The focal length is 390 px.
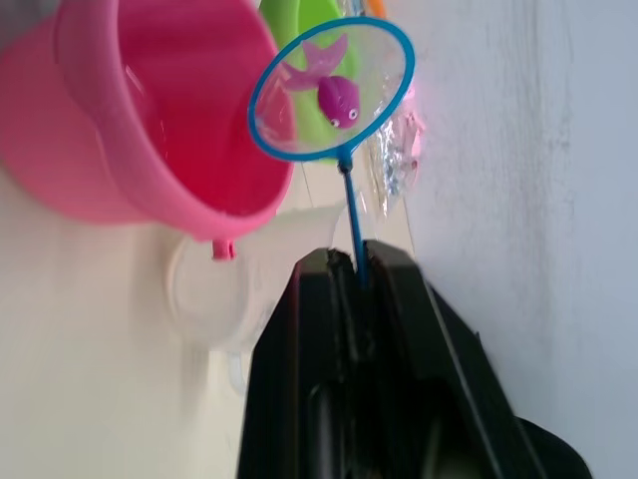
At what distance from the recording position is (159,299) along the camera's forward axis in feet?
0.71

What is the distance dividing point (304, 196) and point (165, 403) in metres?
0.22

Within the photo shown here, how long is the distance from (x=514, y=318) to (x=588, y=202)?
265mm

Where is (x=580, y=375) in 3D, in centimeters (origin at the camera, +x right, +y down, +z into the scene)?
(52.3, 27.7, 76.6)

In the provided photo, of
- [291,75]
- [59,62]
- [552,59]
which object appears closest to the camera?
[59,62]

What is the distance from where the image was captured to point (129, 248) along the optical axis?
20.3cm

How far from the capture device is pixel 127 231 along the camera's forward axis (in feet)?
0.66

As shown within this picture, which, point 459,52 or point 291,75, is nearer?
point 291,75

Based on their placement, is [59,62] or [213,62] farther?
[213,62]

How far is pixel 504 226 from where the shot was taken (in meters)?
0.70

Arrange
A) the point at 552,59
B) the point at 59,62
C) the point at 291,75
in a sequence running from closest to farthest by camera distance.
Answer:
1. the point at 59,62
2. the point at 291,75
3. the point at 552,59

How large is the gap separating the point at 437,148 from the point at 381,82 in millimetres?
560

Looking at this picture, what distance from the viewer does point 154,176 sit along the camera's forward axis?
115 mm

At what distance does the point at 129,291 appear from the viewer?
0.20 m

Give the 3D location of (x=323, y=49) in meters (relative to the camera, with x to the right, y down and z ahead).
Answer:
(0.002, -0.083, 0.171)

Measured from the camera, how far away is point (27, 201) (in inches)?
6.16

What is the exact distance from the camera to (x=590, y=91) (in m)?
0.57

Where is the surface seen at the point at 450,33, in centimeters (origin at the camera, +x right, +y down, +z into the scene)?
(20.6, -31.8, 60.3)

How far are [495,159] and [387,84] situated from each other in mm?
575

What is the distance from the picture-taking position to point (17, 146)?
144mm

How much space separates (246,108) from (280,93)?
24mm

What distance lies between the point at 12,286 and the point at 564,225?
29.50 inches
